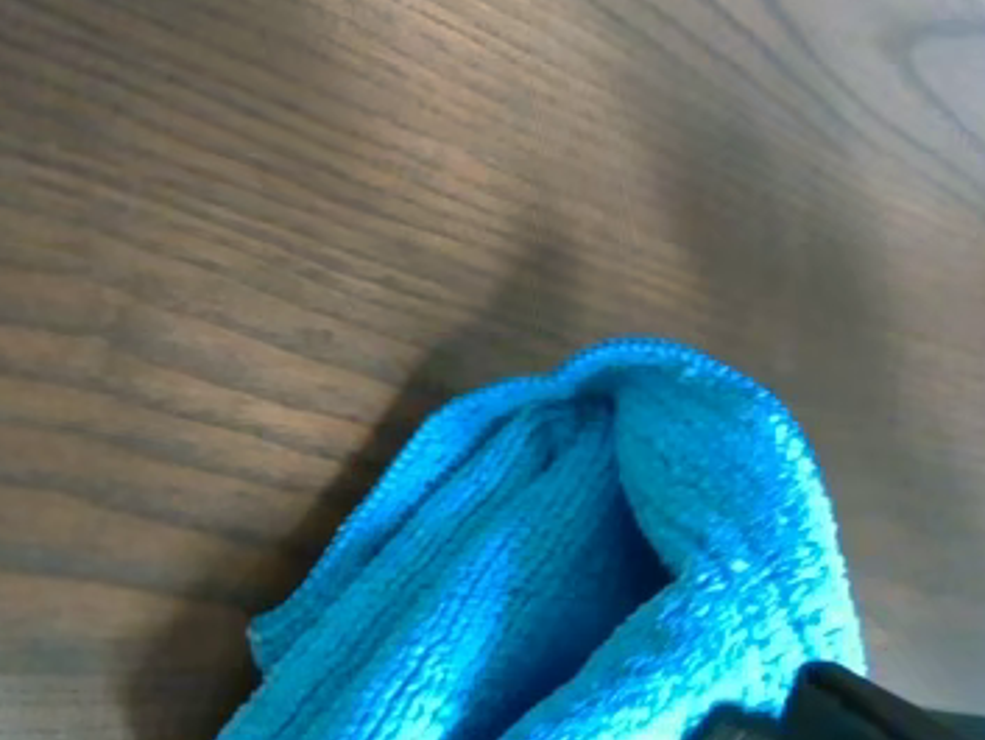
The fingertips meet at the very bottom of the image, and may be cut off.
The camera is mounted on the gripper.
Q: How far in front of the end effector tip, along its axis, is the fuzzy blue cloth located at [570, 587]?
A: approx. 7.3 cm
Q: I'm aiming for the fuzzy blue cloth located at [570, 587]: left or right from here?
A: right
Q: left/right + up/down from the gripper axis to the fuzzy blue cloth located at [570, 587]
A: right 4.2 cm / down 4.1 cm
